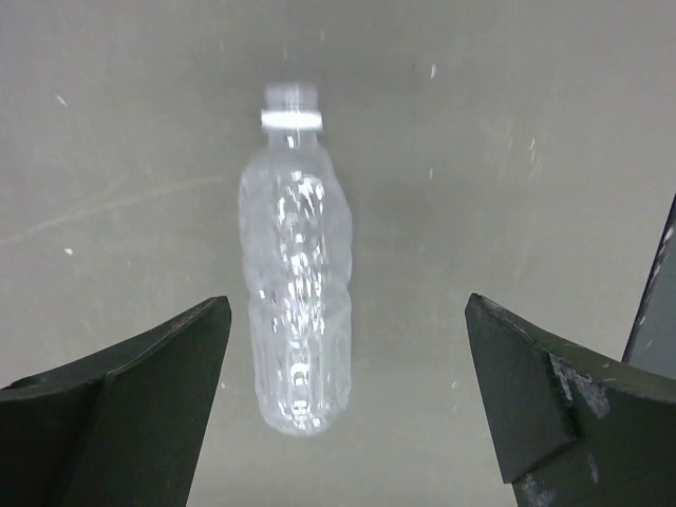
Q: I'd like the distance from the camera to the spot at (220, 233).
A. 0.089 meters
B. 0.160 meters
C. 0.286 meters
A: C
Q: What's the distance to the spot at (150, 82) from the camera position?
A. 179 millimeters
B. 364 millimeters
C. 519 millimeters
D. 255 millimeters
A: D
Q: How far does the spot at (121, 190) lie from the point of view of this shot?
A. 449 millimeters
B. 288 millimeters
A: B
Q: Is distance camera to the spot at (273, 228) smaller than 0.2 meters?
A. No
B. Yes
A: A
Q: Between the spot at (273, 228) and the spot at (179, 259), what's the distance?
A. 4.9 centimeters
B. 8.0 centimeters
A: B
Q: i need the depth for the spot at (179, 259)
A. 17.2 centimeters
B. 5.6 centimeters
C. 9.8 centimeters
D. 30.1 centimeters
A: D
